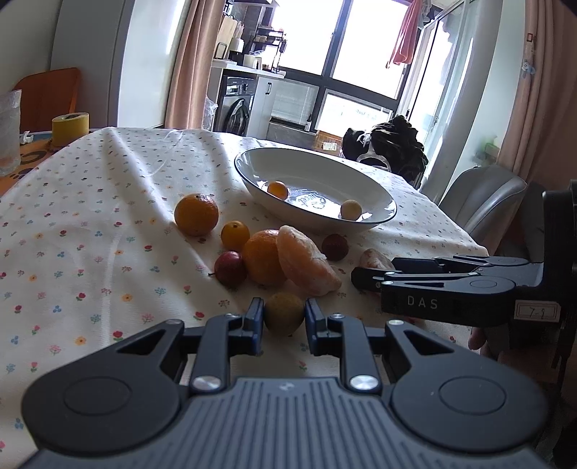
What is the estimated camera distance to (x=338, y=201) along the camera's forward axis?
1.169ft

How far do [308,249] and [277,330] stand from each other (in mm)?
63

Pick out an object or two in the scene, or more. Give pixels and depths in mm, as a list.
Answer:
- small yellowish fruit [283,313]: 132 mm

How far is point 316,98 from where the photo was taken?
259.2 cm

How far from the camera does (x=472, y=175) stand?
41.10 inches

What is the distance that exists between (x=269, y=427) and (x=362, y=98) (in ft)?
9.677

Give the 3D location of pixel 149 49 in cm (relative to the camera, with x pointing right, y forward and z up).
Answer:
(-52.5, 73.8, 73.5)

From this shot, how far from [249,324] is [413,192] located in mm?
528

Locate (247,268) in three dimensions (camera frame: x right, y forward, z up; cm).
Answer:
(-2.7, 19.2, -2.0)

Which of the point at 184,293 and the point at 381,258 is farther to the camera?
the point at 381,258

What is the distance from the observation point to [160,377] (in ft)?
0.186

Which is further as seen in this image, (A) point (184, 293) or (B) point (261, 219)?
(B) point (261, 219)

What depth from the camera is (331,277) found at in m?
0.195

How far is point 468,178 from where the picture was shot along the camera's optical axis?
106.4 cm

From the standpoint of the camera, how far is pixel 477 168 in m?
1.032

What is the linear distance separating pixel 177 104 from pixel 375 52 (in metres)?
2.187

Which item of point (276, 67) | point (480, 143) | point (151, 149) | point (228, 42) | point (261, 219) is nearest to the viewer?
point (261, 219)

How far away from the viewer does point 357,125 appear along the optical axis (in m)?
2.654
